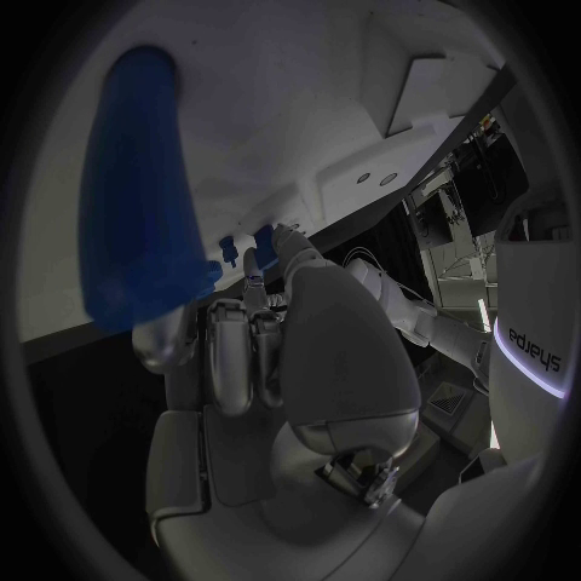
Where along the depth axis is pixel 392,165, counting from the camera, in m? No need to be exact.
The camera is 0.12 m from pixel 392,165.
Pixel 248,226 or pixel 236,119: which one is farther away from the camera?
That would be pixel 248,226.
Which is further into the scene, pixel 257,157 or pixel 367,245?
Pixel 367,245 is the more distant one.
